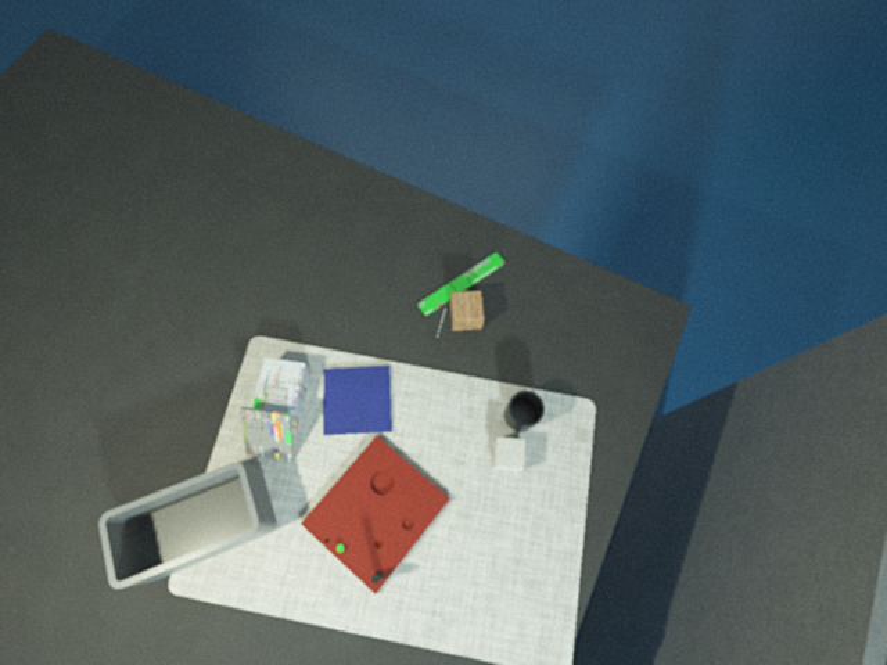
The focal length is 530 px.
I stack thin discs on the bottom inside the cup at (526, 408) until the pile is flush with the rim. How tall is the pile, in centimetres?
5.2

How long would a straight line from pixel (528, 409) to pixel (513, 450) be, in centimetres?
8.3

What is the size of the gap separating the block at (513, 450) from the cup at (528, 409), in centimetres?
1.7

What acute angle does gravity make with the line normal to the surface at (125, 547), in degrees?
90

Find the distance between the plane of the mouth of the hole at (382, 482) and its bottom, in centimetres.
0.7

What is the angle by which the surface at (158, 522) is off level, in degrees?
0

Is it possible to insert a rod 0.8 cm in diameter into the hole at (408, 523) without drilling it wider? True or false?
true

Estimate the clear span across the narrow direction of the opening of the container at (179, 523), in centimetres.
7.9

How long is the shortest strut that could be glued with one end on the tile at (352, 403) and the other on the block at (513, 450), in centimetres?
15.3

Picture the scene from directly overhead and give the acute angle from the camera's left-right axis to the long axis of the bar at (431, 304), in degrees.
36

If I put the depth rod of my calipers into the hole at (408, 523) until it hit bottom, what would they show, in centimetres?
0.5

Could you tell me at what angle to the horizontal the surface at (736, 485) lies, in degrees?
90

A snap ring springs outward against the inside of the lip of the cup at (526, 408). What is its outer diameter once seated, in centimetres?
4.5

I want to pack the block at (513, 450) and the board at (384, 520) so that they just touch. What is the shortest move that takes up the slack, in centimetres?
7.5

